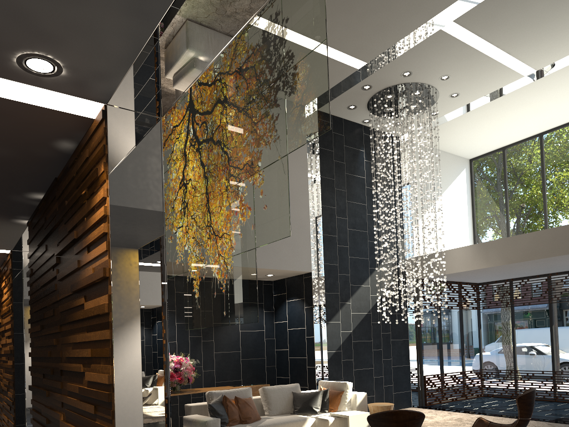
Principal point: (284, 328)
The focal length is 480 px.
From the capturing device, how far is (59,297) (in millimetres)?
3543

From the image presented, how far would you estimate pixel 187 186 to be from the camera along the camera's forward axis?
465 centimetres

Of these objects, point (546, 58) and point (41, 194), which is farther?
point (546, 58)

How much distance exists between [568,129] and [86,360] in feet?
36.6

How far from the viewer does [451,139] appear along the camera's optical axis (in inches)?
425

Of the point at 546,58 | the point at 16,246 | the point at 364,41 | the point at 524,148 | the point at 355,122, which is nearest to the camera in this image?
the point at 16,246

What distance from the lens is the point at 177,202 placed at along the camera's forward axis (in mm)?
4851

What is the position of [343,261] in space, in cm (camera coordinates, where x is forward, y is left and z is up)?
(939, -116, 131)

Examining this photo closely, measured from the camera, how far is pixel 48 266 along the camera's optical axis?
3.84 metres

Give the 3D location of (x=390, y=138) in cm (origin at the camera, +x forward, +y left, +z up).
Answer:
(944, -210, 375)

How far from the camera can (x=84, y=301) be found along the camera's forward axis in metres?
2.93

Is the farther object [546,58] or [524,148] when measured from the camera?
[524,148]

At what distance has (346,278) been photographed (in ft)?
30.9

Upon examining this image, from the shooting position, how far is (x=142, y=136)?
266 cm

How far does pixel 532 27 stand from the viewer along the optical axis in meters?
6.96

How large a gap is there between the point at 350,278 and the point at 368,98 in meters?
3.32

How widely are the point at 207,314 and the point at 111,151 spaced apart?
197cm

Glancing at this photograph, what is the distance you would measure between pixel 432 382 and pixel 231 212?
312 inches

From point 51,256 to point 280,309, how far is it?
6237mm

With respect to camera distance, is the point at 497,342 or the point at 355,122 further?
the point at 497,342

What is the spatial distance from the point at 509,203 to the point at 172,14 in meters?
11.1

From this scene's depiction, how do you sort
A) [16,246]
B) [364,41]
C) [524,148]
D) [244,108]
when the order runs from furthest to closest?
[524,148]
[364,41]
[16,246]
[244,108]

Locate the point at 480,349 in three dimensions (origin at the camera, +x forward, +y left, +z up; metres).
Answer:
(11.86, -4.86, -0.51)
